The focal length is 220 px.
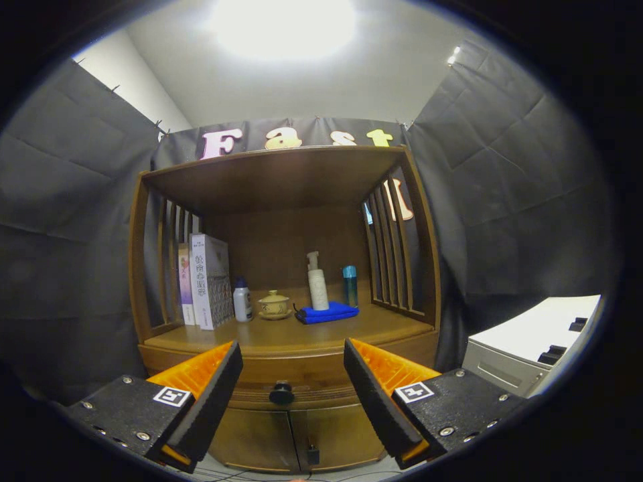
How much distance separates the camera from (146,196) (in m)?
0.331

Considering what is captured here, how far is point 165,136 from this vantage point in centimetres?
107.5

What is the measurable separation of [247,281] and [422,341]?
507 millimetres

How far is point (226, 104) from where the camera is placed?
169.3 centimetres

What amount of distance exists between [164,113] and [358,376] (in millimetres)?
2329

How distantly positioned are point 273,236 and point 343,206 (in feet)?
0.809

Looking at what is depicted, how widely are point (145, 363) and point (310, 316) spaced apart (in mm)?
376

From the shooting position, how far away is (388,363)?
0.101 metres

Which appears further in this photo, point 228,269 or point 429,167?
point 429,167

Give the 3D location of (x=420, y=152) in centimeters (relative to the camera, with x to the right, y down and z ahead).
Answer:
(69.2, -68.2, 126.1)

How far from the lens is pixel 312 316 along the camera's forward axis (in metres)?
0.469

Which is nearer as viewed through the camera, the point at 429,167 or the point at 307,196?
the point at 307,196

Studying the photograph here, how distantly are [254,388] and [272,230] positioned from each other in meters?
0.504

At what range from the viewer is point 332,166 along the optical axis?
0.429m

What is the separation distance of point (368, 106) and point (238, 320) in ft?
7.773

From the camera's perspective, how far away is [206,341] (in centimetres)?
32.7

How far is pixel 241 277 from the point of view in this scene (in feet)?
1.658

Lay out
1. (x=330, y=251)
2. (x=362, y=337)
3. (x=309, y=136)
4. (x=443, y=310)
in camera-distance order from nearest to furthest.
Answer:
(x=362, y=337)
(x=330, y=251)
(x=443, y=310)
(x=309, y=136)

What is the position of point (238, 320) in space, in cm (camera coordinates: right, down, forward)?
(-19.9, 22.6, 47.6)

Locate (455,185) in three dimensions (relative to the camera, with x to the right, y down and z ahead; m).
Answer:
(0.739, -0.344, 0.992)

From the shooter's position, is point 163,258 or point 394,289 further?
point 394,289

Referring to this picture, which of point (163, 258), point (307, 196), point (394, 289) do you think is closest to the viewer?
point (163, 258)

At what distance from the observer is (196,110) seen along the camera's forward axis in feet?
5.438
